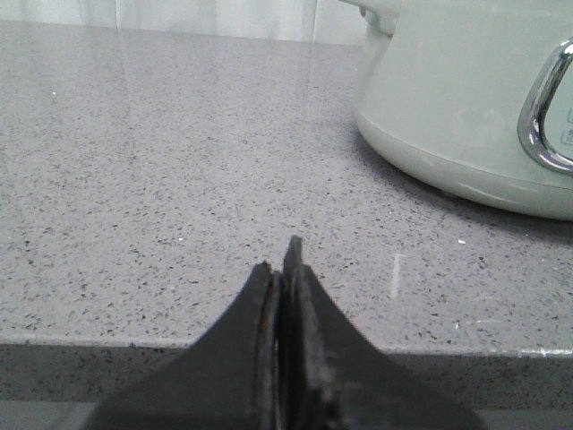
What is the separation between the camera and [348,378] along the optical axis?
66mm

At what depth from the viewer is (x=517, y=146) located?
0.784 feet

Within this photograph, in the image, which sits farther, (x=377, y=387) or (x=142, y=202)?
(x=142, y=202)

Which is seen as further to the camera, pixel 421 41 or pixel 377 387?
pixel 421 41

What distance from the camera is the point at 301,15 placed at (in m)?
0.719

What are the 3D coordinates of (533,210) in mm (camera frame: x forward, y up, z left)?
(257, -9, -143)

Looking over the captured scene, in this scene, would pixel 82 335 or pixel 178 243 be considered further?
pixel 178 243

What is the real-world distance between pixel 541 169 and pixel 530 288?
0.209 ft

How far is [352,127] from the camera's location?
0.403 metres

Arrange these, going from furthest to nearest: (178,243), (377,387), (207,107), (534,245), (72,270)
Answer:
(207,107), (534,245), (178,243), (72,270), (377,387)

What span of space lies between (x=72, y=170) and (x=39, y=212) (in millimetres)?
53

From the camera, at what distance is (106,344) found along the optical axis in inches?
6.91

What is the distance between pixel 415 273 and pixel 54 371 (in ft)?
0.556

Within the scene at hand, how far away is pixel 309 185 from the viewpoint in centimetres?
30.1

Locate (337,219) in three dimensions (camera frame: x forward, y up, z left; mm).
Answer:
(266, -14, -31)

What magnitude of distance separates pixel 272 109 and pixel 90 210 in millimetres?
224

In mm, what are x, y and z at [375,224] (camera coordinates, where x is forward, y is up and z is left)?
(264, -18, -53)

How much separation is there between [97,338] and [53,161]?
0.569 ft

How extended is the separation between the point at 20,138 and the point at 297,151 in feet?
0.692

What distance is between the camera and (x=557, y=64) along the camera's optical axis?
0.704ft

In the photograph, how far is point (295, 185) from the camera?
0.982ft

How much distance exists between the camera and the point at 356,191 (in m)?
0.297

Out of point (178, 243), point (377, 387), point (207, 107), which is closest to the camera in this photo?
point (377, 387)
